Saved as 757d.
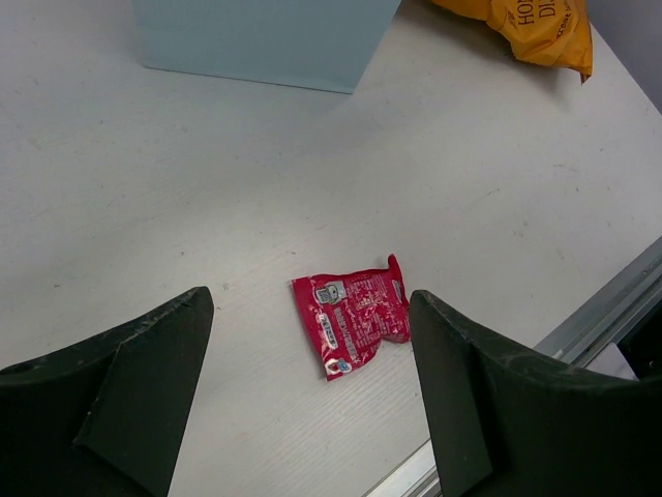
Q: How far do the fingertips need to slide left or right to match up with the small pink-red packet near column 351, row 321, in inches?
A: right 1.1 in
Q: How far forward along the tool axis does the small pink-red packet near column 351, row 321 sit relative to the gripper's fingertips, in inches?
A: 3.7 in
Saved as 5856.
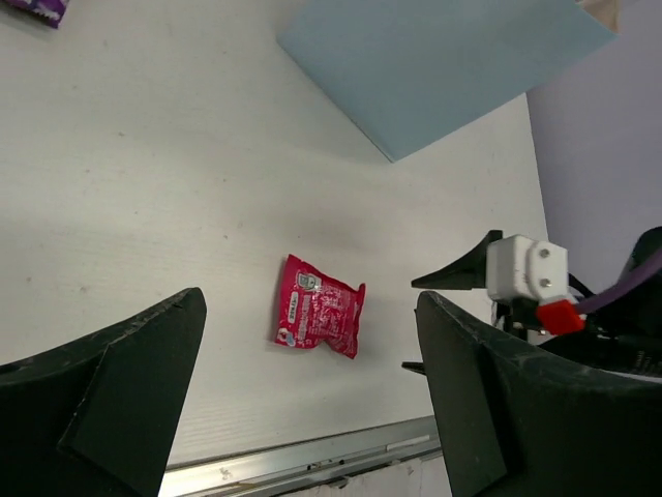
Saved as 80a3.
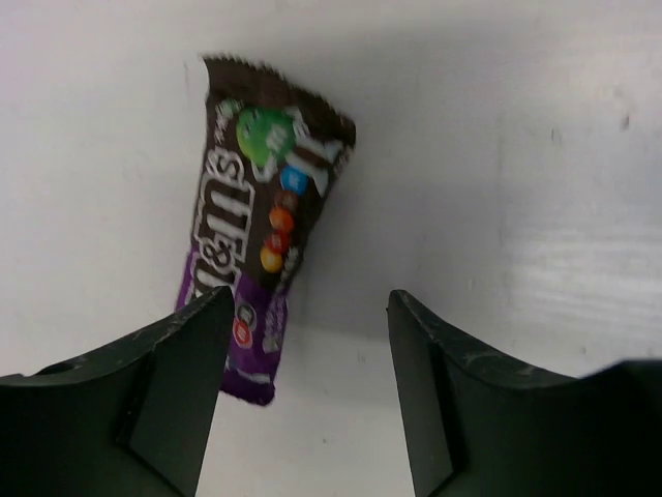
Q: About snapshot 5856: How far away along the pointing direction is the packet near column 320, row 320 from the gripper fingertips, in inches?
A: 4.8 in
